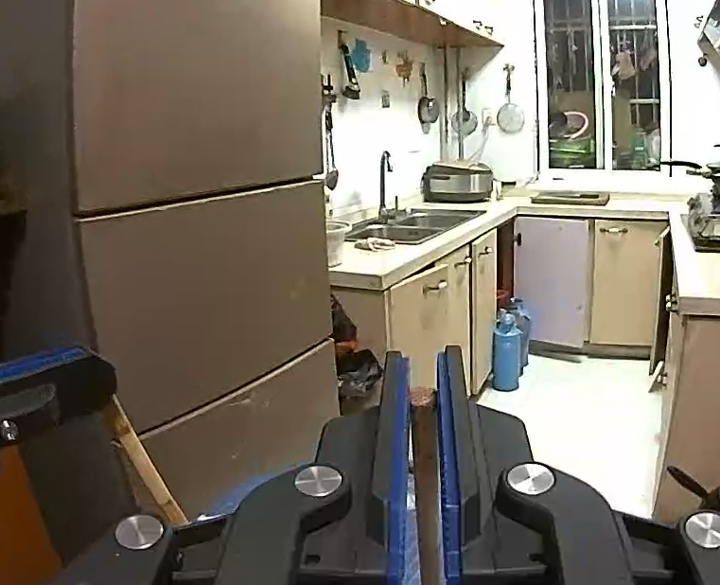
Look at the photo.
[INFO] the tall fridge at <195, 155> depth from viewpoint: 0.89 m.
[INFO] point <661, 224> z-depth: 2.49 m.
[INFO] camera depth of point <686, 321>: 1.26 m.
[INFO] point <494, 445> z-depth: 0.09 m.
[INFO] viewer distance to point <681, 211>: 2.36 m.
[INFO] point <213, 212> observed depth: 0.94 m.
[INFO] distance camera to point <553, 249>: 2.79 m.
